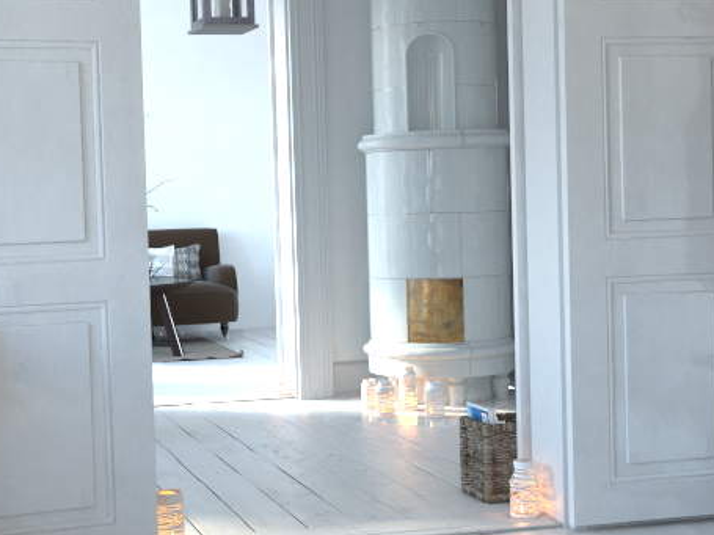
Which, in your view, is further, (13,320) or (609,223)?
(609,223)

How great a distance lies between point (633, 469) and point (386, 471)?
119cm

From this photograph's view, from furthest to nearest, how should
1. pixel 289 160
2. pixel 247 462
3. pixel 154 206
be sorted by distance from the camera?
pixel 154 206, pixel 289 160, pixel 247 462

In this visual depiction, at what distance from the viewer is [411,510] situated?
4.63m

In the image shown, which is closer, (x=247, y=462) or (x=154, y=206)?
(x=247, y=462)

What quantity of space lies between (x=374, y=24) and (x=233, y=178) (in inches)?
170

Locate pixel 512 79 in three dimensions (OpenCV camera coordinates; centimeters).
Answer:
(50, -61, 457)

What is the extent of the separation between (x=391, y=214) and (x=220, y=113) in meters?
4.51

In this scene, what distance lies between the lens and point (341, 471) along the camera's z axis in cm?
530

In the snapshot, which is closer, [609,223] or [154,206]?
[609,223]

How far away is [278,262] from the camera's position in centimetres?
747

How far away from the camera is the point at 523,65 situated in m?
4.55

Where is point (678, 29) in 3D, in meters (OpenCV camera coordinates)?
(0.97, -0.72, 4.34)

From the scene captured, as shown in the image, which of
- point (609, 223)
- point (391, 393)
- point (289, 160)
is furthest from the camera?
point (289, 160)

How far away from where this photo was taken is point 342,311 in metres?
7.32

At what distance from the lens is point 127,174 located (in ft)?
12.6

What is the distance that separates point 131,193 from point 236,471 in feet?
5.97

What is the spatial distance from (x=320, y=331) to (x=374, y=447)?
1.51m

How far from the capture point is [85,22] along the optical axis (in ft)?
12.3

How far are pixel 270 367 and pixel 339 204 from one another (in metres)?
1.71

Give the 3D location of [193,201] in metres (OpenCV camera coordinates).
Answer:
(-1.31, -0.53, 11.07)

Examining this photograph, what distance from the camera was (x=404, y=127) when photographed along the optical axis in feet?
22.6

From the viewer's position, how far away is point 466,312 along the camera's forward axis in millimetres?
6847
